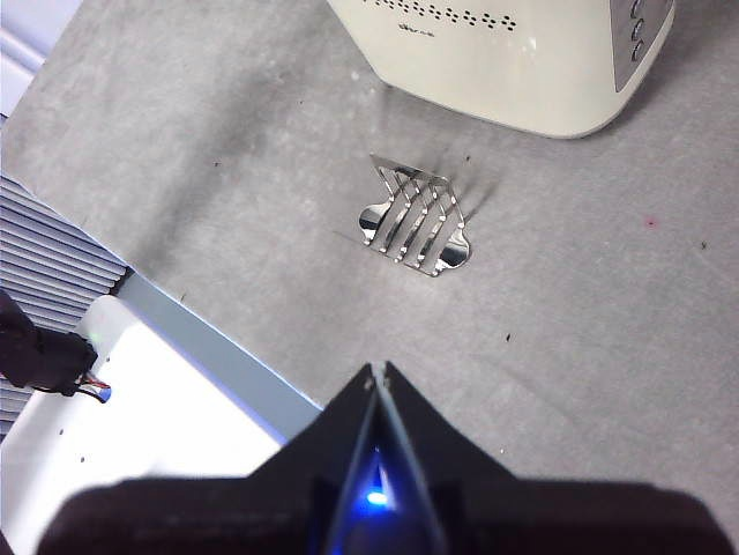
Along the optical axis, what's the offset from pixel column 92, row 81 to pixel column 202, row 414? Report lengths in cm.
-26.0cm

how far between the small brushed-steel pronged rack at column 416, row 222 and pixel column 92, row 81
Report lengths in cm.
59.3cm

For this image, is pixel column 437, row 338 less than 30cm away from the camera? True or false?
False

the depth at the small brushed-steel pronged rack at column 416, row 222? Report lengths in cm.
46.9cm

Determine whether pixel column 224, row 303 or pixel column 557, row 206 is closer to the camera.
Pixel column 557, row 206

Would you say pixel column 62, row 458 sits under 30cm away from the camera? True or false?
False

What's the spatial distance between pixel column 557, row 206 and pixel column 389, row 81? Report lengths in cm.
20.3cm

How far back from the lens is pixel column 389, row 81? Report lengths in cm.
50.0cm

